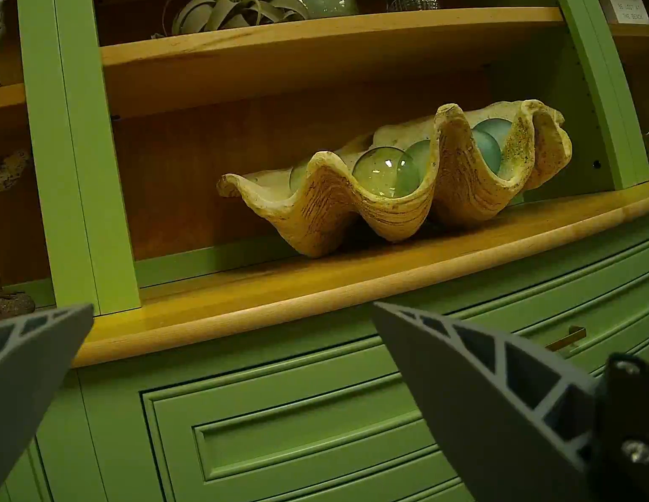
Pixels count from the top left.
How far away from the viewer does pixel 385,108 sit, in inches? approximately 34.9 inches
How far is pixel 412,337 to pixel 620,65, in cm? approximately 92.7 centimeters
